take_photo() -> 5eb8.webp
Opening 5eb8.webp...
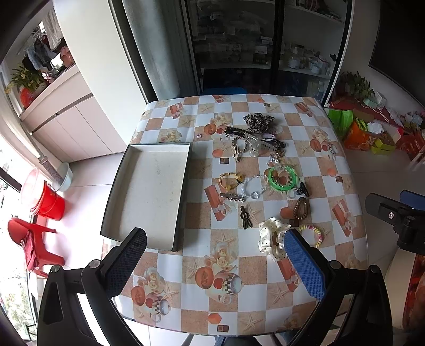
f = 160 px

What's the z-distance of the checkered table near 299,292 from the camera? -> 27.7 cm
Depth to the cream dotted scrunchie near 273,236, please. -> 32.1 cm
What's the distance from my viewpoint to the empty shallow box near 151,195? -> 41.8 cm
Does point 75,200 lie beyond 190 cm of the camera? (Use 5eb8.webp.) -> No
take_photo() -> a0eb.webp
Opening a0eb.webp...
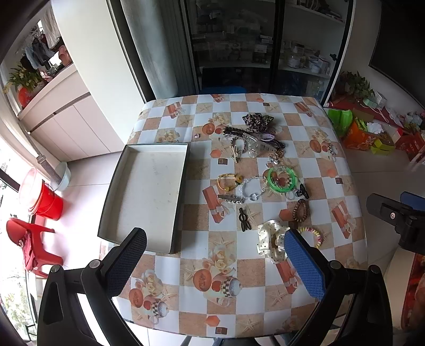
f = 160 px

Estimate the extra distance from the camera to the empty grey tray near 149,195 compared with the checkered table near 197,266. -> 8.0 cm
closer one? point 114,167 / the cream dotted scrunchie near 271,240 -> The cream dotted scrunchie near 271,240
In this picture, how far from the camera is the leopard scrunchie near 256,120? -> 46.4 cm
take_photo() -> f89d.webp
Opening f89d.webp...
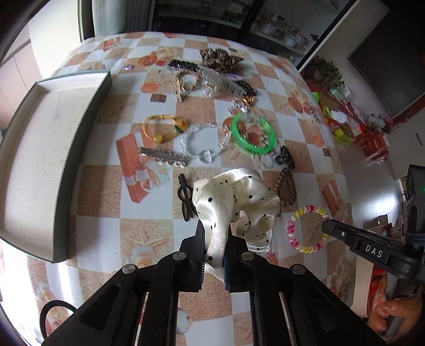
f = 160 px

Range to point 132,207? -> 17.3 cm
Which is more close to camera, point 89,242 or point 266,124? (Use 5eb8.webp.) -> Point 266,124
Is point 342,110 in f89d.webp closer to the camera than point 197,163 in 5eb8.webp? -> No
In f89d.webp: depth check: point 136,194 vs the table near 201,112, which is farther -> The table near 201,112
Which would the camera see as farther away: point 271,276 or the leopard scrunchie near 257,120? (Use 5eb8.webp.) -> The leopard scrunchie near 257,120
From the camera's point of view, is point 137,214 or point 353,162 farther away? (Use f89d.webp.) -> Point 353,162
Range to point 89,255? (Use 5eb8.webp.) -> 87.6 cm
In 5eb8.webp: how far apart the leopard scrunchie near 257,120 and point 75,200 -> 157.8 cm
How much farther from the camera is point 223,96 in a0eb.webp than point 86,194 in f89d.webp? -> 43.5 cm
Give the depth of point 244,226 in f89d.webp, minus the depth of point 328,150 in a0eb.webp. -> -29.8 cm
